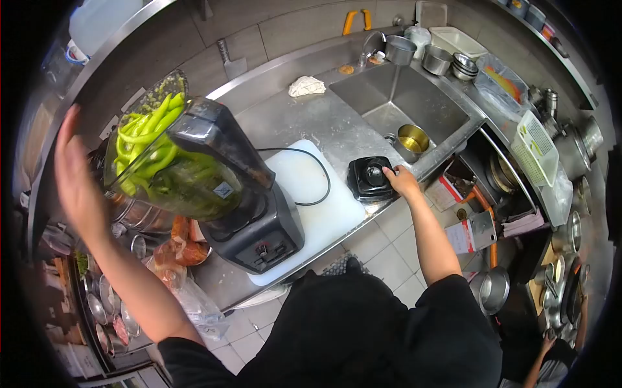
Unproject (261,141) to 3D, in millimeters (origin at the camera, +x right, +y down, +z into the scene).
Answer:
(-224, -215, 741)

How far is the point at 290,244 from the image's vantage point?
1.558ft

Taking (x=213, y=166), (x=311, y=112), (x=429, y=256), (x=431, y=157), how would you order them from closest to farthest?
(x=213, y=166) → (x=429, y=256) → (x=431, y=157) → (x=311, y=112)

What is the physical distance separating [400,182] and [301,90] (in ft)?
1.904

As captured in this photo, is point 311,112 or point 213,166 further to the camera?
point 311,112

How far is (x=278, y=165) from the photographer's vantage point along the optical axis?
2.078 ft

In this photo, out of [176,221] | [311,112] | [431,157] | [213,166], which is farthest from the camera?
[311,112]

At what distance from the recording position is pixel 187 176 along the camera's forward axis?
18.8 centimetres

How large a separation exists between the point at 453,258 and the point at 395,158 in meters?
0.411

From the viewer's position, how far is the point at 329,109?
0.754 meters

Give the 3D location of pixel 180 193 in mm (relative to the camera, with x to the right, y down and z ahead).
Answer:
(-174, -4, 206)

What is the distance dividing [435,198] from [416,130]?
62.1 cm

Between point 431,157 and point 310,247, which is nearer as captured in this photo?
point 310,247

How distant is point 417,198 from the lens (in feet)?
1.480

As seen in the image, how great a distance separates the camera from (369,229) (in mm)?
1405

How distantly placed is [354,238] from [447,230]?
2.458 feet

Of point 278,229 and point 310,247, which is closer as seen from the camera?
point 278,229

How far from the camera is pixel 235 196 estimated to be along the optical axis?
30.0cm

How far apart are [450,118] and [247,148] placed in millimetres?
1132

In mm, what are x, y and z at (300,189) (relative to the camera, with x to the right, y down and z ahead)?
(-54, -19, 594)

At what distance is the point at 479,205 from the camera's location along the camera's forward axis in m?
1.401

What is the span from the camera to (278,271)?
53.4 cm

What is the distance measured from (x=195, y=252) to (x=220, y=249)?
17.9 cm
